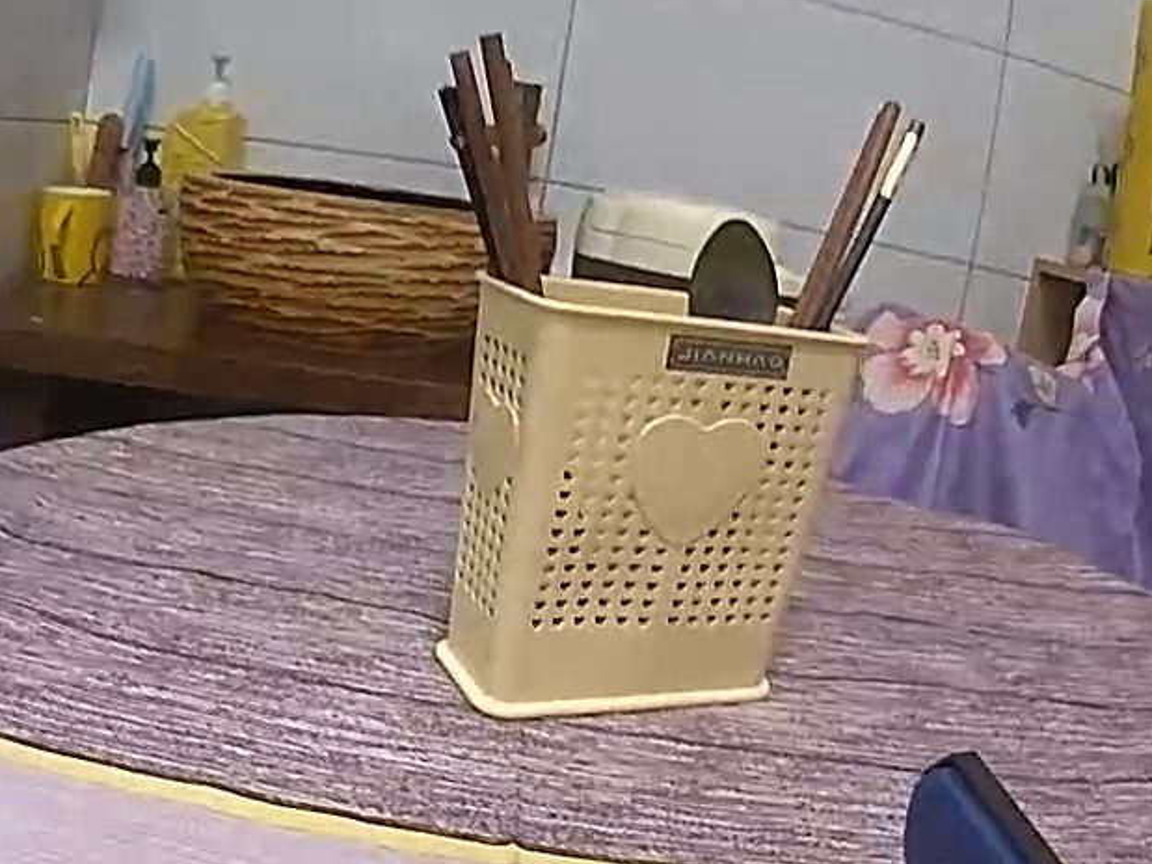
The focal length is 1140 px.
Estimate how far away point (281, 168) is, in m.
1.385
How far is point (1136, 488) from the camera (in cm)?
103.1
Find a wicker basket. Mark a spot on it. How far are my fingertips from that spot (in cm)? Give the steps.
Where the fingertips would meet: at (445, 742), depth ~ 13.1 cm
Wicker basket: at (326, 259), depth ~ 99.0 cm
Forward = object depth - fingertip depth = 99.0 - 13.1 = 85.9 cm
Right of the fingertips ~ -10.6 cm
Down from the fingertips ~ -19.7 cm
Straight-line distance = sqrt(forward**2 + right**2 + down**2) = sqrt(85.9**2 + (-10.6)**2 + (-19.7)**2) = 88.8 cm
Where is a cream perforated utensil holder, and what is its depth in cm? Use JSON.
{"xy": [646, 451], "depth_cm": 39.7}
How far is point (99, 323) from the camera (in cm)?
101.6
